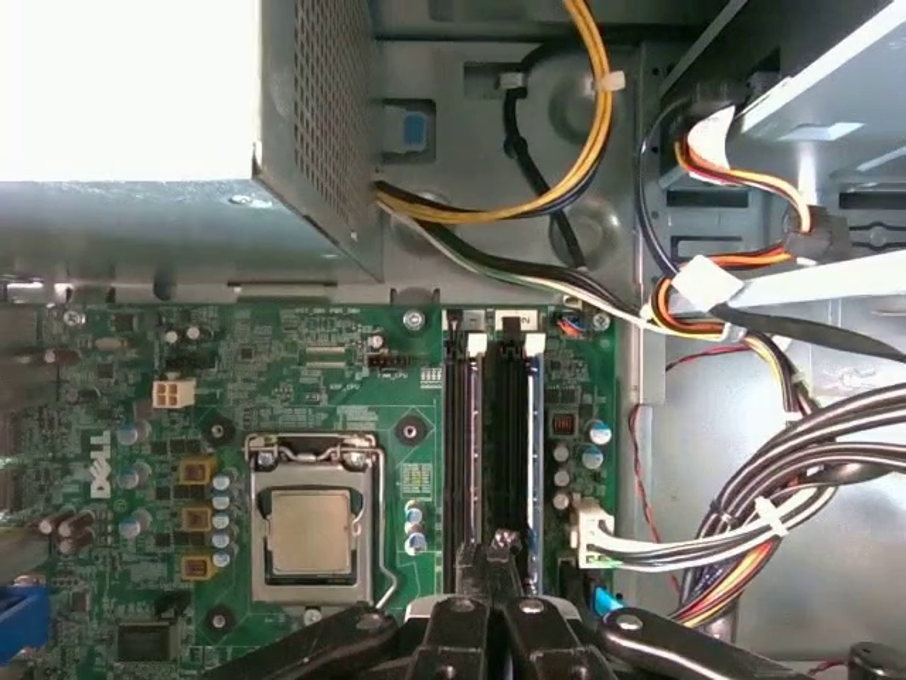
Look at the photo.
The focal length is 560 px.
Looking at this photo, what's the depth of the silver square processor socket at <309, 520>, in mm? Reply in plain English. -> 214 mm.
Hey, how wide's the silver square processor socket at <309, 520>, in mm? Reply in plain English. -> The silver square processor socket at <309, 520>: about 32 mm.
